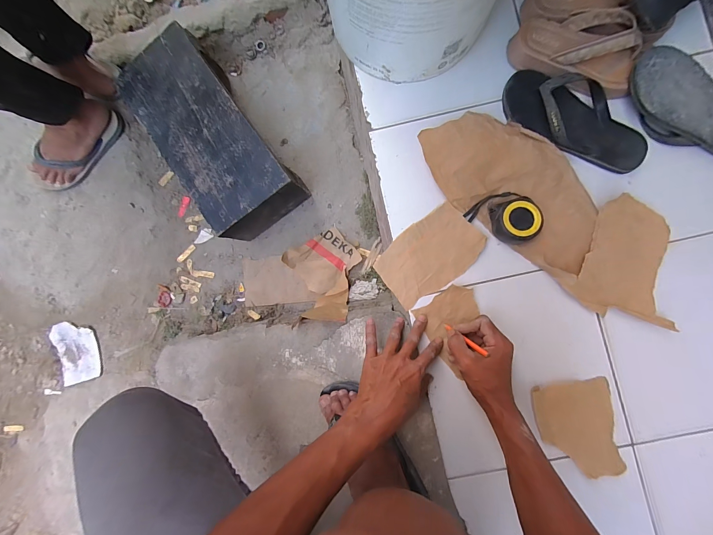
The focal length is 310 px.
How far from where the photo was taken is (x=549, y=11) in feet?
1.64

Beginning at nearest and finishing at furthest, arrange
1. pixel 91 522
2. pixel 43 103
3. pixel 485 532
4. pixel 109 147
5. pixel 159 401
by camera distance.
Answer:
pixel 91 522
pixel 159 401
pixel 485 532
pixel 43 103
pixel 109 147

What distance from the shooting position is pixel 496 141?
0.50m

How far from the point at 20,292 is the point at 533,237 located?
1229 mm

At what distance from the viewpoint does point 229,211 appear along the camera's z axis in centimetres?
62.8

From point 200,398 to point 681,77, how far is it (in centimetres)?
106.4

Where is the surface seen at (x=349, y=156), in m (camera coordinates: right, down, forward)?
(-0.016, -0.265, 0.733)

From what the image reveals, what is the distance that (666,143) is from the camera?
20.17 inches

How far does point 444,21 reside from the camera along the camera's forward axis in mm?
419

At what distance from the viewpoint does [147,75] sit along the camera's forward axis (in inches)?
25.45

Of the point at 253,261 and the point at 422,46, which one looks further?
the point at 253,261

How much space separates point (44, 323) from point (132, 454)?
0.71m

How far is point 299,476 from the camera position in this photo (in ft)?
1.10

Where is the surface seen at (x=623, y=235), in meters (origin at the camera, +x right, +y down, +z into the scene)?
(0.431, -0.052, 0.498)

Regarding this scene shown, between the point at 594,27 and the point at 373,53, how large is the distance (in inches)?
13.98

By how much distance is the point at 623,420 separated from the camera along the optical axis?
1.620 feet

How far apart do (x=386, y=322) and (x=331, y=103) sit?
541mm

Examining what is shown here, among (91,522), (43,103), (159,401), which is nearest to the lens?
(91,522)

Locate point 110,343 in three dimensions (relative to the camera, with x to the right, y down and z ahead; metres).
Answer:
(-0.664, 0.206, 0.833)

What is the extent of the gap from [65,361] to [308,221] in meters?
0.75

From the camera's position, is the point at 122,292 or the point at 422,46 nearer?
the point at 422,46

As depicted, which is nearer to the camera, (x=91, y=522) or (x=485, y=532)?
(x=91, y=522)

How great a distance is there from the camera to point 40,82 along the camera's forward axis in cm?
61.2
